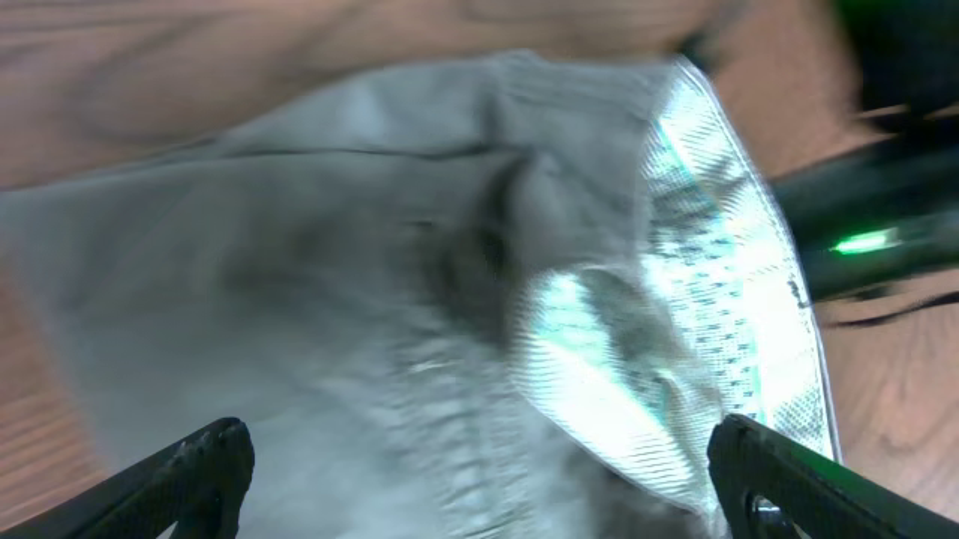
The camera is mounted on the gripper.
gripper lateral delta to the grey cloth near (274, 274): left by 105 millimetres
forward distance from the fingertips along the gripper's axis to the grey cloth: 148 millimetres
